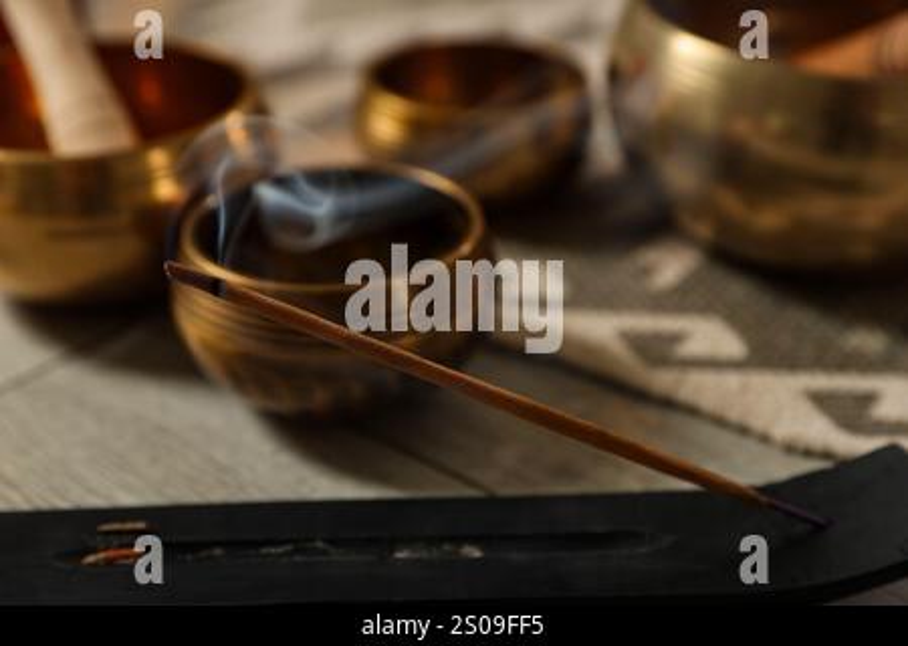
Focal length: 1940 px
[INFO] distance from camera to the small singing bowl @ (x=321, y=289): 565 millimetres
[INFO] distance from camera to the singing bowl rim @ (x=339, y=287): 565 millimetres
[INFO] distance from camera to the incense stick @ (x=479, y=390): 508 millimetres
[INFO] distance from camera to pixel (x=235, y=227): 619 millimetres
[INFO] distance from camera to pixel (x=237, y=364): 588 millimetres
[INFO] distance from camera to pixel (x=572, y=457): 612 millimetres
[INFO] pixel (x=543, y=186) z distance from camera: 760 millimetres
